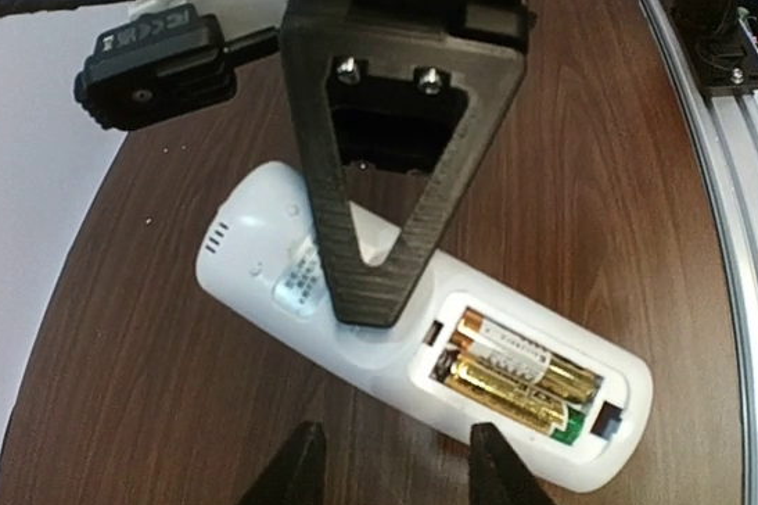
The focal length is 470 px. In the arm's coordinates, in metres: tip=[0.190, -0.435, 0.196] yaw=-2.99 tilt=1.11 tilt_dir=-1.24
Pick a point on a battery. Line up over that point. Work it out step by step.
Battery: at (480, 336)
Going straight down, the gripper lands at: (503, 481)
Gap right in the image ≈ 0.018 m (as if seen from straight overhead; perspective puts the point's pixel left of the landing spot)
Gap up in the image ≈ 0.029 m
Image right, in the arm's axes = (cos(yaw), sin(yaw)) = (cos(-2.99), sin(-2.99)) = (-0.989, -0.151)
Image up, in the arm's axes = (-sin(yaw), cos(yaw)) = (0.151, -0.989)
Move = gap right × image right + gap up × image up = 0.018 × (-0.989, -0.151) + 0.029 × (0.151, -0.989) = (-0.013, -0.031) m
Goal = tip + move = (0.190, -0.435) + (-0.013, -0.031) = (0.177, -0.466) m
Length of the move = √((-0.013)² + (-0.031)²) = 0.034 m
Lined up before the move (within 0.02 m)? 0.034 ≥ 0.02, so no
